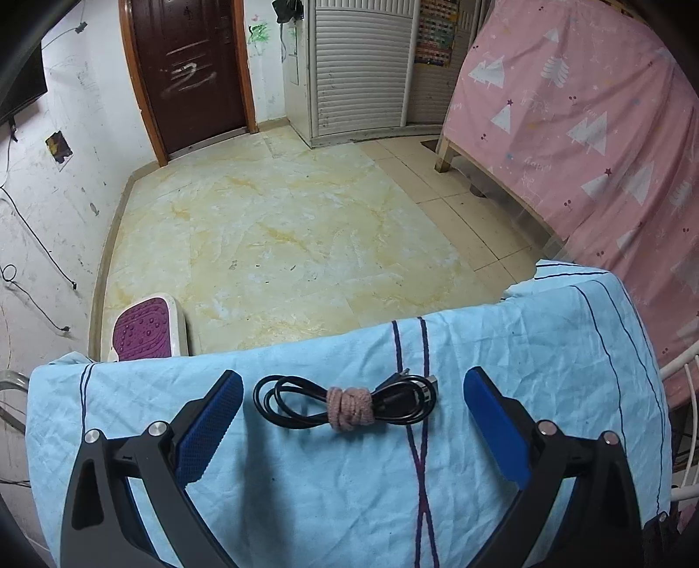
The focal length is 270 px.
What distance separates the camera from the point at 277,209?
1.303 m

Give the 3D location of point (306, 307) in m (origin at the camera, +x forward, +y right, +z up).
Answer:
(1.013, -0.170, -0.037)

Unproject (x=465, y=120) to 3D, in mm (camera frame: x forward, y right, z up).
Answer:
(1159, 633, 986)

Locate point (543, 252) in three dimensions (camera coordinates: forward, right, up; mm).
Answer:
(1080, 962, 226)

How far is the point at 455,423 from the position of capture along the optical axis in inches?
4.49

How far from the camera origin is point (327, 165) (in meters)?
1.538

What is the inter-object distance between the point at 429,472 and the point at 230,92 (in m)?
2.428

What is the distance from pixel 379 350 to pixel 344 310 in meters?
0.881

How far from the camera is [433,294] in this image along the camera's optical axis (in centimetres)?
106.5

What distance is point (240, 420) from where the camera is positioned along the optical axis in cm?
11.1

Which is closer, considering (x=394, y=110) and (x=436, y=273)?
(x=436, y=273)

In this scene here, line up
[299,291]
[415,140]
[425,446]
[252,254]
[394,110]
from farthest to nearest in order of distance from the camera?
[415,140] → [394,110] → [252,254] → [299,291] → [425,446]

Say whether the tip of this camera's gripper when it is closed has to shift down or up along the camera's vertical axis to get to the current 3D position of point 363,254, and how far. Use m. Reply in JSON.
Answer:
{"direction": "up", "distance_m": 0.224}

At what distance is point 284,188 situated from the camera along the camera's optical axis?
1.399m

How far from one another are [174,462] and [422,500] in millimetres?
103

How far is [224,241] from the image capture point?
118.1cm

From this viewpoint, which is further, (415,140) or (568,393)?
(415,140)

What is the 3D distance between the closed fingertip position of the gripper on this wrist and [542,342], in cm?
11.9

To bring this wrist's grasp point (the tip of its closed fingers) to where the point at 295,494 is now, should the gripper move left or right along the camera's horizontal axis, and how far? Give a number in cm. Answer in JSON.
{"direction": "left", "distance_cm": 2.4}

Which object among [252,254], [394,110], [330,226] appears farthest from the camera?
[394,110]

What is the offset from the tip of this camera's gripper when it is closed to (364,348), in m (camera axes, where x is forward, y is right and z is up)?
(0.003, 0.007, 0.010)

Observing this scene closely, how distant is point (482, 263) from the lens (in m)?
1.168

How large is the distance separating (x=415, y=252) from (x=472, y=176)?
2.372ft

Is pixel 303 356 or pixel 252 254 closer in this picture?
pixel 303 356

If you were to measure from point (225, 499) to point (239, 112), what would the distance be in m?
2.438

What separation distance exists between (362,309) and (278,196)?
2.667ft

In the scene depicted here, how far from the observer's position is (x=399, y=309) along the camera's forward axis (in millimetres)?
1021
